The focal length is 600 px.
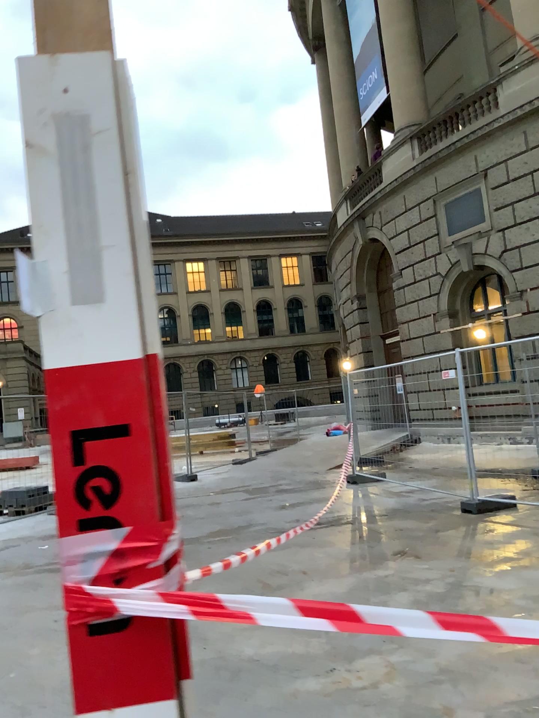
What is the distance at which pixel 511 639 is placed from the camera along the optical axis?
3438 millimetres

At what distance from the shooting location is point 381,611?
13.3 ft

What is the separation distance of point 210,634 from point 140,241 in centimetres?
361

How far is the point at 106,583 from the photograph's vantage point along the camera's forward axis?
2.89 ft

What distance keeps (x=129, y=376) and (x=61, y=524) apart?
248 mm

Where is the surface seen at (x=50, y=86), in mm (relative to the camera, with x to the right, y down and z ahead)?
(-339, -412, 930)

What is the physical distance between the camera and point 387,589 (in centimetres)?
447

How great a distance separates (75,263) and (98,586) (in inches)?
18.7

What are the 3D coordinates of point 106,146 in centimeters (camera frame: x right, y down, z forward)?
(-25, -32, 93)

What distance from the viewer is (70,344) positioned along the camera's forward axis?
2.97ft

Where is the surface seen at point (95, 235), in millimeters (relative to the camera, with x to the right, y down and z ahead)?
(-257, -172, 887)

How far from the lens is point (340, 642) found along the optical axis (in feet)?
11.8

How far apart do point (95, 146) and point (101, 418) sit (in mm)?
420

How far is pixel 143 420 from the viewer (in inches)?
35.3

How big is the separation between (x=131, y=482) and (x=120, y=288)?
0.29 m

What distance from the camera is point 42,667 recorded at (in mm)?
3465

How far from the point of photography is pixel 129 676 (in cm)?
87
